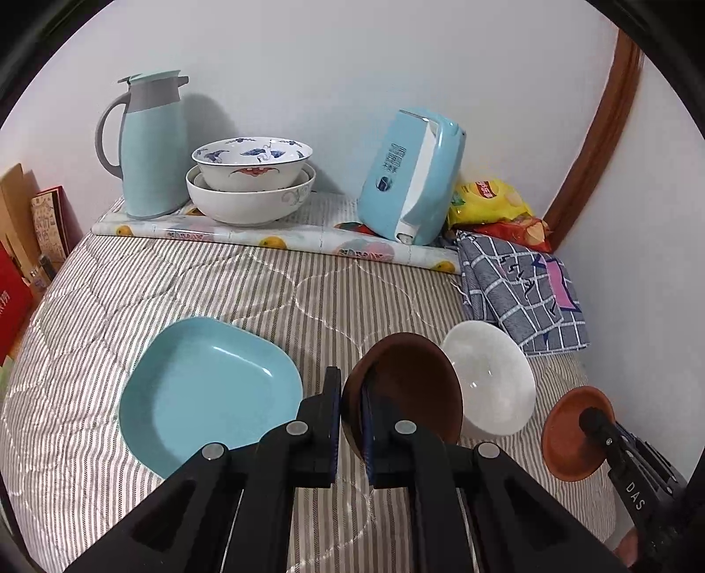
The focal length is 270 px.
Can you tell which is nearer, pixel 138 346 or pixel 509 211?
pixel 138 346

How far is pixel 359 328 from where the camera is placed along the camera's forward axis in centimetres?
30.0

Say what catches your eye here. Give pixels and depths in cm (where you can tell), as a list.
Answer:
- blue kettle (412,176): 33.0 cm
- teal jug (148,146): 25.8 cm
- dark brown bowl (410,388): 13.0 cm
- folded checked cloth (520,291)
- teal square plate (207,392): 20.2 cm
- white bowl (489,379): 26.3 cm

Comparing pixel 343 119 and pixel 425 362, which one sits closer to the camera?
pixel 425 362

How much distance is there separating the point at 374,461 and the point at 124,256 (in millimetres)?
410

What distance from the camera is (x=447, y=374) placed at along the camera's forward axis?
5.00 inches

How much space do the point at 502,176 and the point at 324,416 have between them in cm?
60.3

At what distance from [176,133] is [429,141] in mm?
366

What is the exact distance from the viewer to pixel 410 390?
13.0cm

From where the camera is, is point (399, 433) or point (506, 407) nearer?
point (399, 433)

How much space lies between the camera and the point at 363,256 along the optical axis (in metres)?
0.36

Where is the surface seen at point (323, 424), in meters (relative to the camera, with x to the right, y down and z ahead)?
(-0.008, 0.037, 0.079)

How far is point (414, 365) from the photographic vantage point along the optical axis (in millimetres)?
130

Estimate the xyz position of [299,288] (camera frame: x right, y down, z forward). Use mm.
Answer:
(-58, -22, 316)

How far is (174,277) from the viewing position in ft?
0.94

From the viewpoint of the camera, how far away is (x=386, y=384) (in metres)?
0.13

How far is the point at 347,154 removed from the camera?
1.440 feet

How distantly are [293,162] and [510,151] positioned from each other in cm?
44.5
